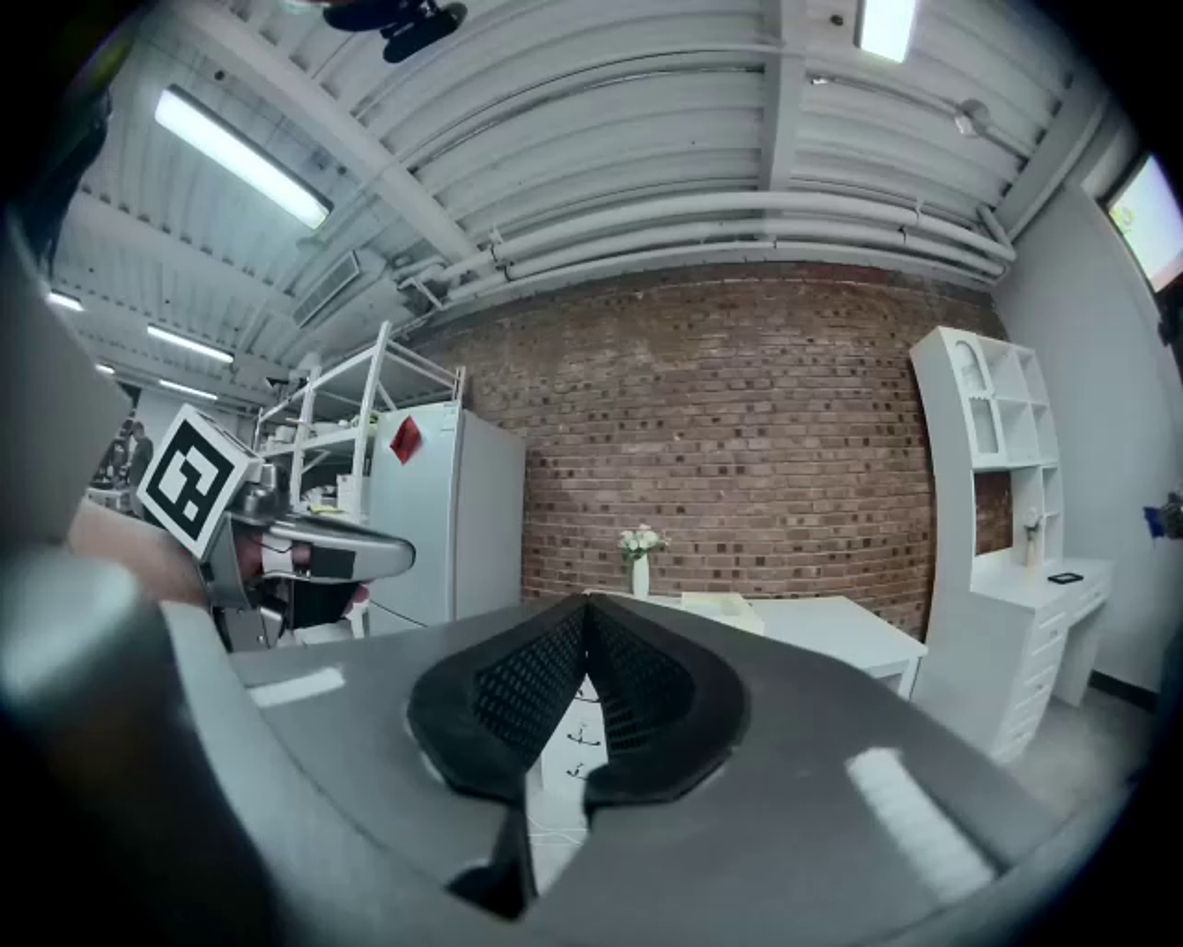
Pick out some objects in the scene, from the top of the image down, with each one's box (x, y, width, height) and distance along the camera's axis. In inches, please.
white metal shelf: [255, 322, 211, 181], 57.9 in
white refrigerator: [368, 403, 157, 231], 38.3 in
small vase: [632, 555, 17, 44], 47.3 in

